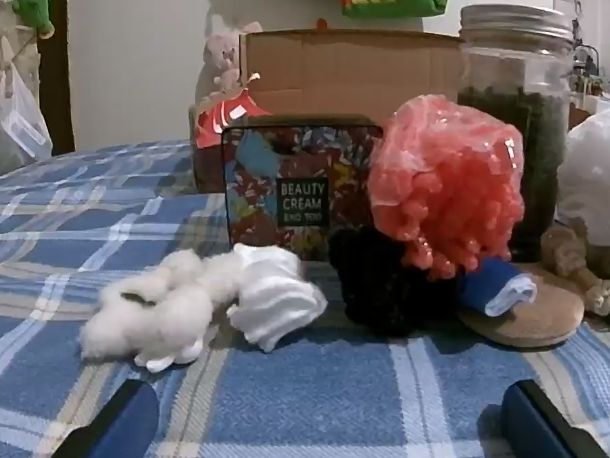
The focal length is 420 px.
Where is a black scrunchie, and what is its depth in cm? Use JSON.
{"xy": [382, 283], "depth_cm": 13.4}
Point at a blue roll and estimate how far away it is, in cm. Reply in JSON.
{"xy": [497, 286], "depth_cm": 12.9}
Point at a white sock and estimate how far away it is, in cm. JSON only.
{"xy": [277, 296], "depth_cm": 13.0}
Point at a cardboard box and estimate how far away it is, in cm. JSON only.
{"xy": [348, 66], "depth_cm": 47.9}
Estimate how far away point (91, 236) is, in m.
0.221
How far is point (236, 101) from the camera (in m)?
0.418
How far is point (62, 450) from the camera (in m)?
0.069
